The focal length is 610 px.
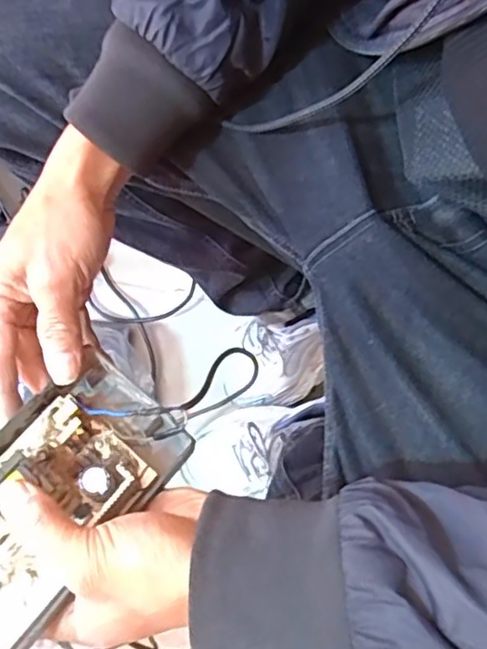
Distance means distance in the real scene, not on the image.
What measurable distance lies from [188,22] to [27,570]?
32.8 cm

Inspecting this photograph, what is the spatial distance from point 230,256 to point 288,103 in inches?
7.86

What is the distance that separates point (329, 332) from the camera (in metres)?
0.408

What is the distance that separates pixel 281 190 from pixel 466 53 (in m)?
0.153

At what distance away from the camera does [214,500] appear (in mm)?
342

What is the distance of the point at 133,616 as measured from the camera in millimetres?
315

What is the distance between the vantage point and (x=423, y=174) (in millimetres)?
379

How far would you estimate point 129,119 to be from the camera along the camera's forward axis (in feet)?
1.199

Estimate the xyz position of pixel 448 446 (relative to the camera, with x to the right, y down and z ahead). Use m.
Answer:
(0.111, 0.065, 0.358)

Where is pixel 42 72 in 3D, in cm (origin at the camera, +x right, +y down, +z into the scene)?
(-14.6, -18.2, 41.5)

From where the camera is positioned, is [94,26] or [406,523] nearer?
[406,523]

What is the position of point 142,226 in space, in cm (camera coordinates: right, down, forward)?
(-9.9, -9.5, 57.7)

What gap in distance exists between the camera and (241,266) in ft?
1.957

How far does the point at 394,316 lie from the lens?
0.383 metres

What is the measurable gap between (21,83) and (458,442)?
0.370 m

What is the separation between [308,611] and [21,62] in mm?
386

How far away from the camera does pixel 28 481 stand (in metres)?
0.337

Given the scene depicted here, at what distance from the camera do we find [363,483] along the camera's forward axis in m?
0.331

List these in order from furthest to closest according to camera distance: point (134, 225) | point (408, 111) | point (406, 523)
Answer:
point (134, 225)
point (408, 111)
point (406, 523)

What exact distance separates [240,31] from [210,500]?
0.891 ft

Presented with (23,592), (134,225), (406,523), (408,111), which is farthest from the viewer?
(134,225)

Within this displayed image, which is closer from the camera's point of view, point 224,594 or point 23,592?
point 224,594
